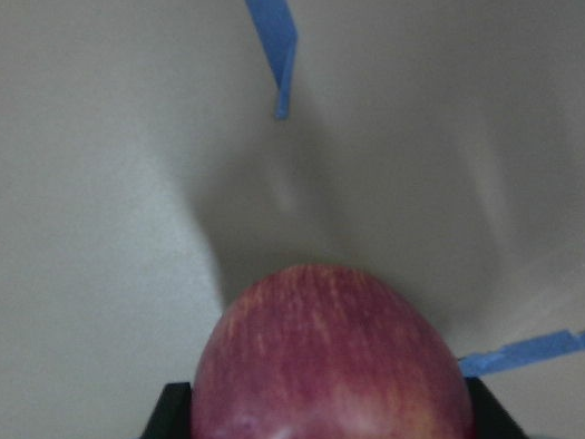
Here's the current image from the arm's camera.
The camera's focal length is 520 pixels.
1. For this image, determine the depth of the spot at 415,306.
6.3 in or so.
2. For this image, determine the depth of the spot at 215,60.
5.2 in or so.
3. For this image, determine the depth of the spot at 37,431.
7.5 in or so.
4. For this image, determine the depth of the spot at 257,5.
5.0 in or so.
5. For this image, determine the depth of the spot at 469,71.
5.2 in or so.
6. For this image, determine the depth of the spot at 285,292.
5.5 in or so.
